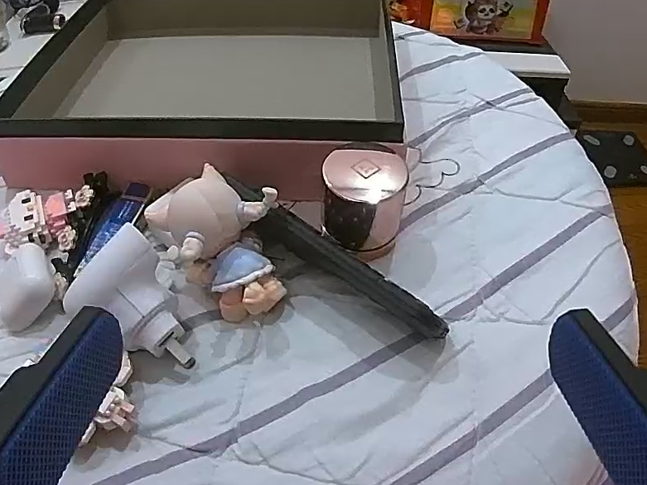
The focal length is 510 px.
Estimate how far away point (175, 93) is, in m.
0.404
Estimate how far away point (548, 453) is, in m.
0.193
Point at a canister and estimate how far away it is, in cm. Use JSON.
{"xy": [365, 200], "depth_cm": 25.5}
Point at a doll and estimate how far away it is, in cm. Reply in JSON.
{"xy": [223, 244], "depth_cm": 25.2}
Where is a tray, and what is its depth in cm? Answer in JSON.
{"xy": [194, 126], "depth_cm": 28.8}
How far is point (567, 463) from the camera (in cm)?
18.8
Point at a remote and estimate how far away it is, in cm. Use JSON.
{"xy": [351, 269], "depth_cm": 24.1}
